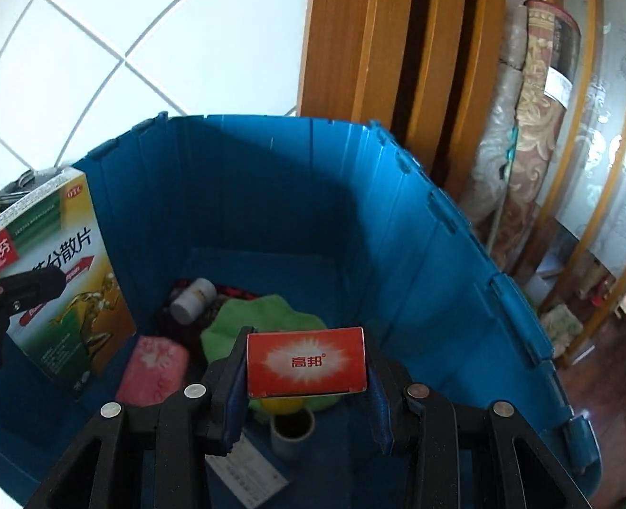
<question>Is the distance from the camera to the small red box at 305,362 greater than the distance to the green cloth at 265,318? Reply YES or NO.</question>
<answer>NO</answer>
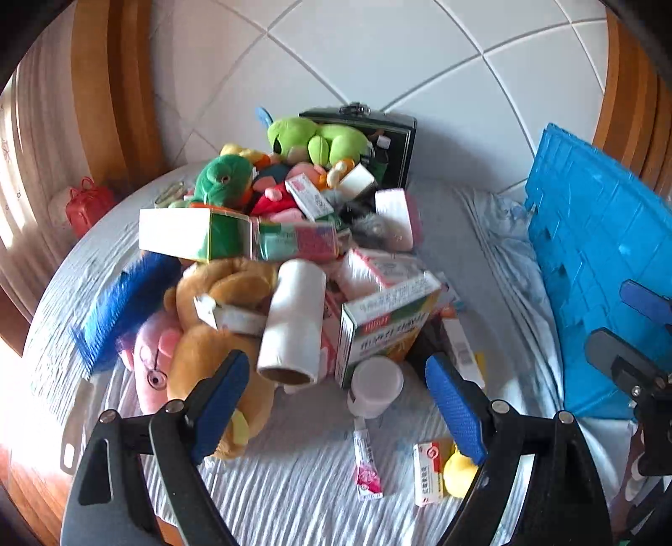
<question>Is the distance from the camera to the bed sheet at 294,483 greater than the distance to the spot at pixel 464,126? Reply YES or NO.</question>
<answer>NO</answer>
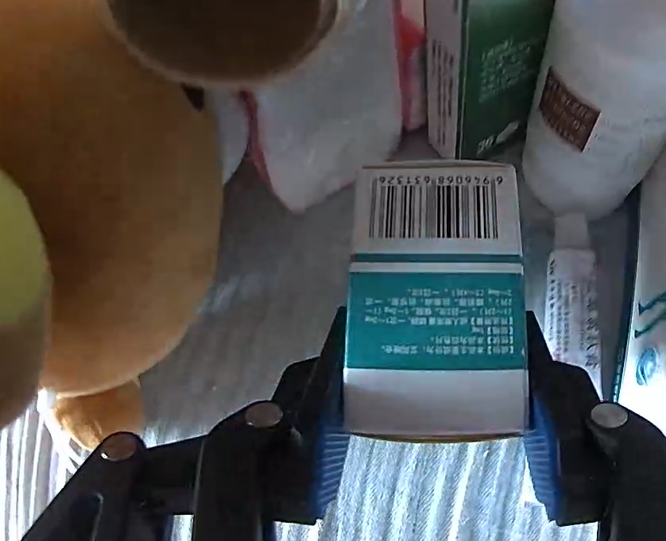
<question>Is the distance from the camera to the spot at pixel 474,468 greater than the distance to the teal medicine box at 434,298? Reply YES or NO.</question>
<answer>YES</answer>
